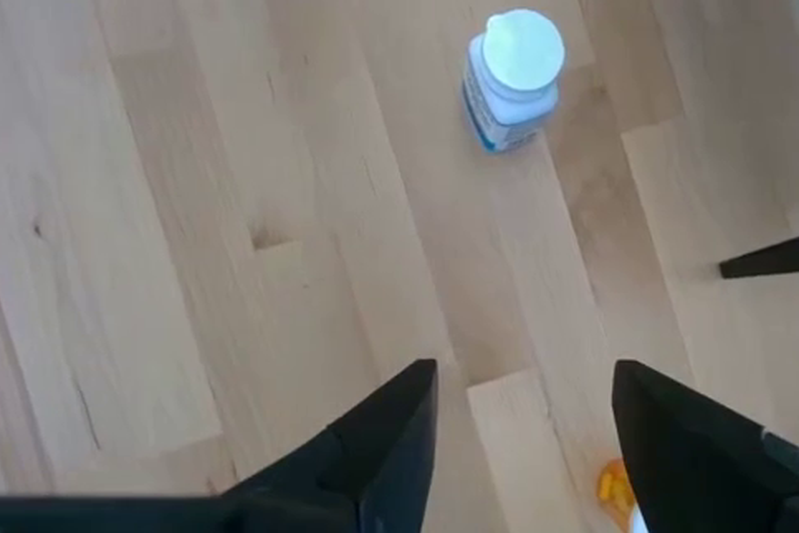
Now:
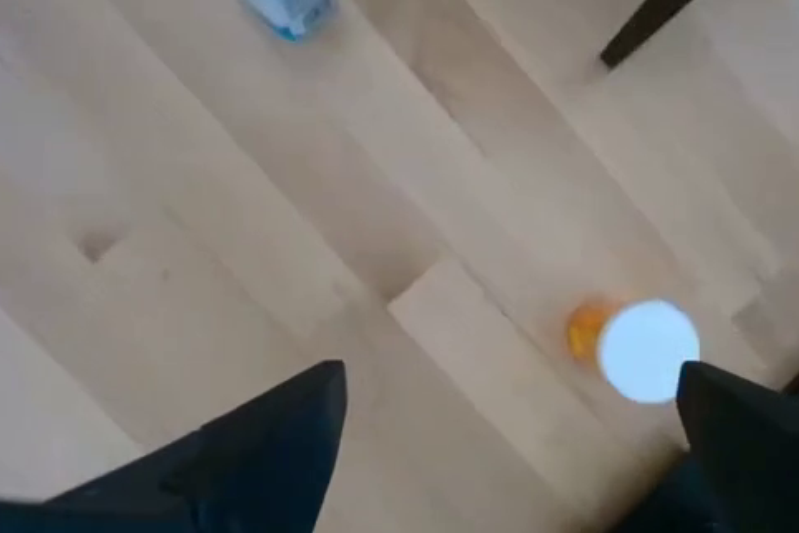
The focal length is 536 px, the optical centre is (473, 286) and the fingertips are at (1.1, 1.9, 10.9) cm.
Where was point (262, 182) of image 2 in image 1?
[415, 249]
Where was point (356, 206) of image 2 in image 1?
[479, 298]
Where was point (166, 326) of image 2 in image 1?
[286, 328]
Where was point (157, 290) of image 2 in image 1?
[295, 296]
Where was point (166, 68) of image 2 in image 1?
[384, 131]
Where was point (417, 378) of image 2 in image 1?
[464, 458]
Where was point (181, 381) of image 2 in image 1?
[276, 379]
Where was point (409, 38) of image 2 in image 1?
[577, 188]
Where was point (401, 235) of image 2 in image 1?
[503, 337]
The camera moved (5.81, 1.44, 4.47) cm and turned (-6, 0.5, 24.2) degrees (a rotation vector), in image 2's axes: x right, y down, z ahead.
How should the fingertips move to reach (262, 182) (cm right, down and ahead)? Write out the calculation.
In image 1: (415, 249)
Lens distortion: small
Corrected for the turn = (415, 249) rotated by (6, -0.5, -24.2) degrees = (388, 222)
Parallax in x = 388 − 262 = 126 px
Pixels from centre = 388 − 473 = -85 px
Depth = (focal length × move right − pixels from centre × move ahead) / parallax = (536 × 5.81 − (-85) × 4.47) / 126 = (3114.16 − (-379.95)) / 126 = 3494.11 / 126 = 27.7 cm
Right of the camera = (x − centre x) × depth / focal length = (262 − 473) × 27.7 / 536 = -10.9 cm
Down from the camera = (y − centre y) × depth / focal length = (182 − 286) × 27.7 / 536 = -5.4 cm
Offset = (right, down, depth) − fingertips = (-10.9, -5.4, 27.7) − (1.1, 1.9, 10.9) = (-12.0, -7.3, 16.8) cm
Between the fingers? no
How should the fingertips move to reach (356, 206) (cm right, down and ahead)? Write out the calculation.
In image 1: (479, 298)
Lens distortion: small
Corrected for the turn = (479, 298) rotated by (6, -0.5, -24.2) degrees = (467, 241)
Parallax in x = 467 − 356 = 111 px
Pixels from centre = 467 − 473 = -6 px
Depth = (focal length × move right − pixels from centre × move ahead) / parallax = (536 × 5.81 − (-6) × 4.47) / 111 = (3114.16 − (-26.82)) / 111 = 3140.98 / 111 = 28.3 cm
Right of the camera = (x − centre x) × depth / focal length = (356 − 473) × 28.3 / 536 = -6.2 cm
Down from the camera = (y − centre y) × depth / focal length = (206 − 286) × 28.3 / 536 = -4.2 cm
Offset = (right, down, depth) − fingertips = (-6.2, -4.2, 28.3) − (1.1, 1.9, 10.9) = (-7.3, -6.1, 17.4) cm
Between the fingers? no
